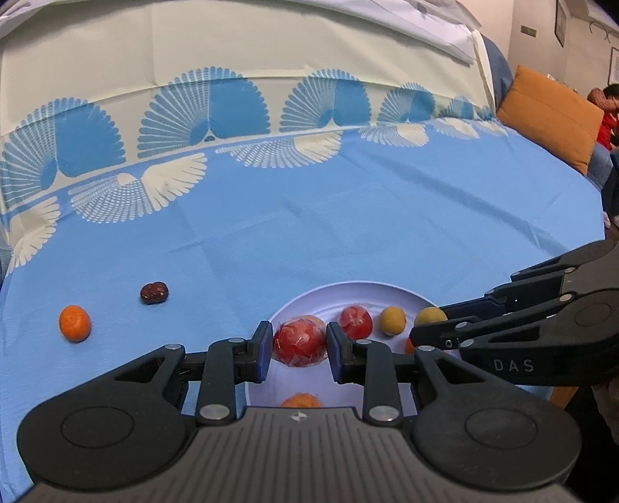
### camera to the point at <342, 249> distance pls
Estimated at 0.349 meters.

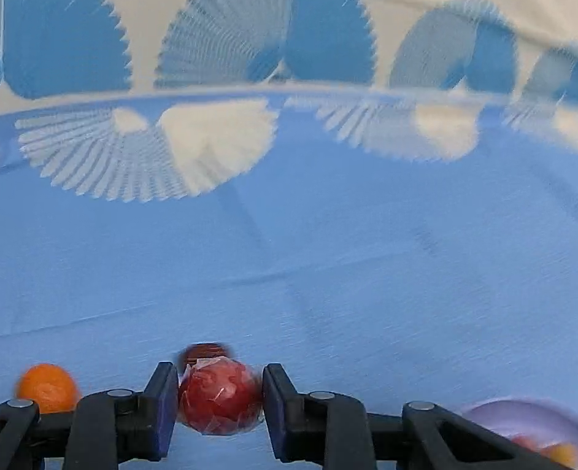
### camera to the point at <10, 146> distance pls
Estimated at 0.394 meters.

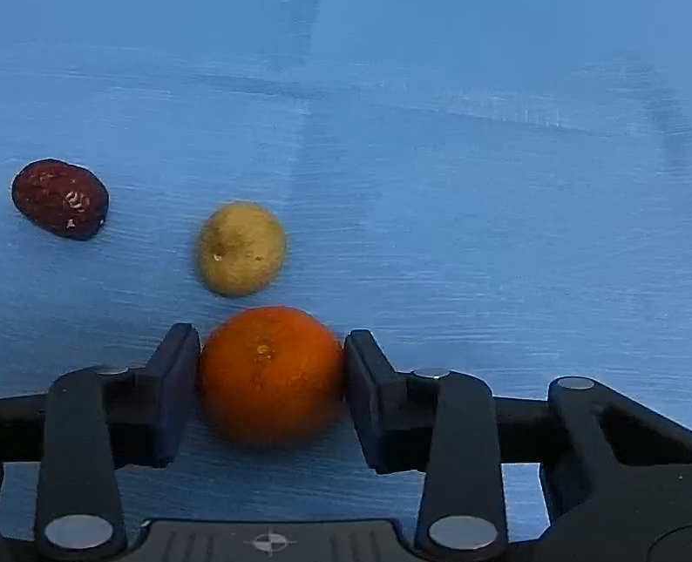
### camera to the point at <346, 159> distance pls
Estimated at 0.210 meters.

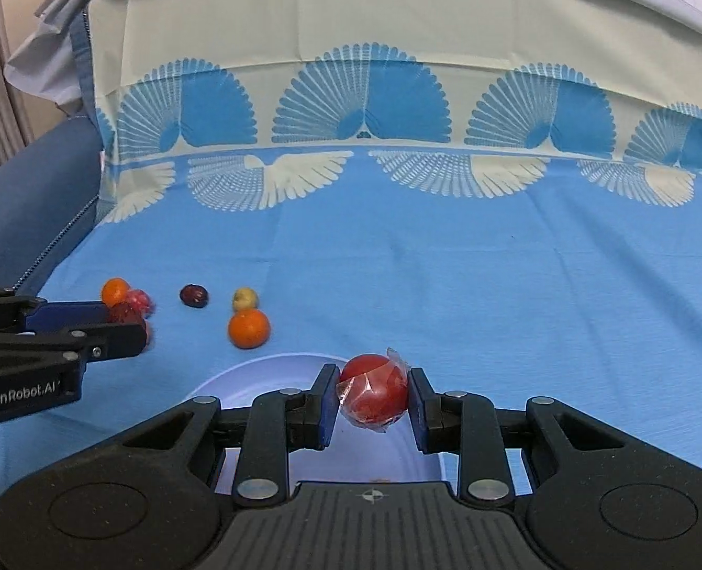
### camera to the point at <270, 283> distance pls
Estimated at 0.397 meters.

